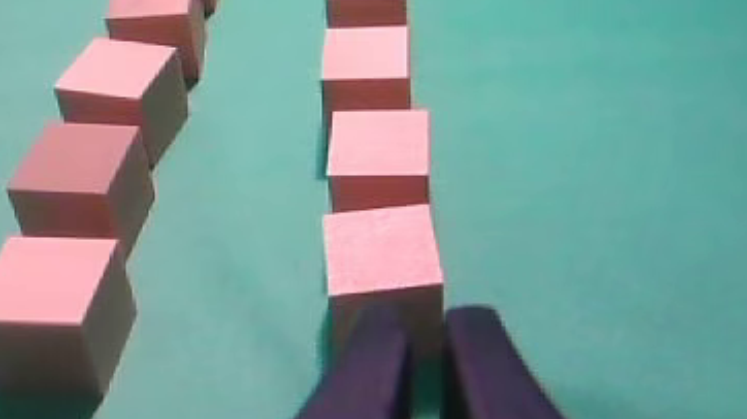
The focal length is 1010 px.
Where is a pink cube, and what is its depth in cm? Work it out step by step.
Pixel: (81, 182)
Endpoints: (18, 168), (154, 195)
Size in pixels = √((154 − 18)² + (195 − 168)²) = 139 px
True size ≈ 4.1 cm
Depth = focal length × true size ÷ size in pixels = 1010 × 4.1 ÷ 139 = 29.8 cm
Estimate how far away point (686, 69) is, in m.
0.374
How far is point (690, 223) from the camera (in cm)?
31.1
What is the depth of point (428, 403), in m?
0.260
